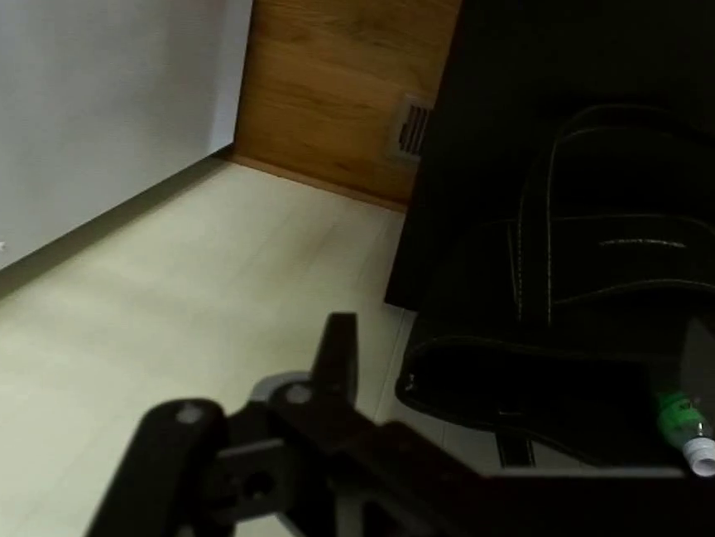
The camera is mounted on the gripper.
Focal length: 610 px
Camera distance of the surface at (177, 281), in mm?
Around 898 millimeters.
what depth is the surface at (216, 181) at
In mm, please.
Maybe 1229 millimeters.
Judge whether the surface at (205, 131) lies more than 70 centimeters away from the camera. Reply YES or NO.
YES.
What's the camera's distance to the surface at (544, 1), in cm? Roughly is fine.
About 69 centimeters.
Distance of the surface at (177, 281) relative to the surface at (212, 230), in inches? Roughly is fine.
About 7 inches, straight-line.
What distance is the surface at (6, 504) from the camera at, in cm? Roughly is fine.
The depth is 55 centimeters.
